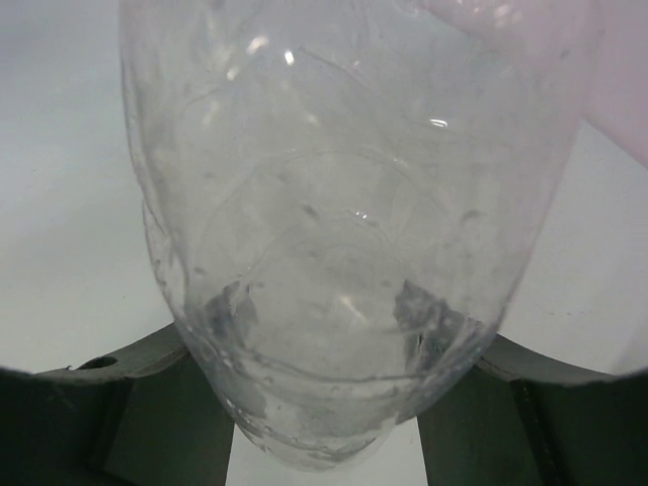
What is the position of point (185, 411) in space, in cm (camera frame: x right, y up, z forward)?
(-2.9, -3.3, 7.9)

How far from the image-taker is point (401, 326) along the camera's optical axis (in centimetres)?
33.7

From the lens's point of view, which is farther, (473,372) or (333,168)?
(333,168)

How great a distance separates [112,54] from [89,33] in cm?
4.1

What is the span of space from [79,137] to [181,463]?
1.232ft

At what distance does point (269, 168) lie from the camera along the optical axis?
39.3 centimetres

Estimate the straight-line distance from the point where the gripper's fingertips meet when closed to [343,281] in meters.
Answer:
0.196

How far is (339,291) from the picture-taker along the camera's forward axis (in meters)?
0.340

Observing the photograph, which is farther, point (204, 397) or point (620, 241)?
point (620, 241)

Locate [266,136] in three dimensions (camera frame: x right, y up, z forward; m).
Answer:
(-0.064, 0.114, 0.413)

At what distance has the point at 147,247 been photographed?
12.70 inches

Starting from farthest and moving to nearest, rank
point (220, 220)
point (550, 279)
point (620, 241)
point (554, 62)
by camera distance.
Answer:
1. point (554, 62)
2. point (620, 241)
3. point (550, 279)
4. point (220, 220)

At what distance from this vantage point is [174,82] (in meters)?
0.419

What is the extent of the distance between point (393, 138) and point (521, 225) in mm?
170

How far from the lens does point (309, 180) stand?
395mm

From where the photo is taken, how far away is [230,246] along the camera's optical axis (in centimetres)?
33.9

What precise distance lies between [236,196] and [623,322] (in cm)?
39.0

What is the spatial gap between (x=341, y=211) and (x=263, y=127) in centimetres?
12.7

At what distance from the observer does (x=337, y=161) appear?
0.417 metres

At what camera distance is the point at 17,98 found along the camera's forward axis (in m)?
0.369

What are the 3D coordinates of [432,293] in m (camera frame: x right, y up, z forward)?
(0.095, -0.044, 0.362)

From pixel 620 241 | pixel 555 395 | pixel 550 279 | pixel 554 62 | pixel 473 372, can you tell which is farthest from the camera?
pixel 554 62

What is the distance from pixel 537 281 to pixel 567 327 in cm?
4.9

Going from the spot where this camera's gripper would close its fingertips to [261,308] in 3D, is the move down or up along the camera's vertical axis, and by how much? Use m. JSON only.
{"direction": "down", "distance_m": 0.034}

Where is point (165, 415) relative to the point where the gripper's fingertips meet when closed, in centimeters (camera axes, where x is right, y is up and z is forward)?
(-2.8, -1.3, -8.0)

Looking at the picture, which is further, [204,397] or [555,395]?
[204,397]

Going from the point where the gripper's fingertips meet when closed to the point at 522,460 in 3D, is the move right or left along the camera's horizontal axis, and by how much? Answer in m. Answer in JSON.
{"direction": "right", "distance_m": 0.031}
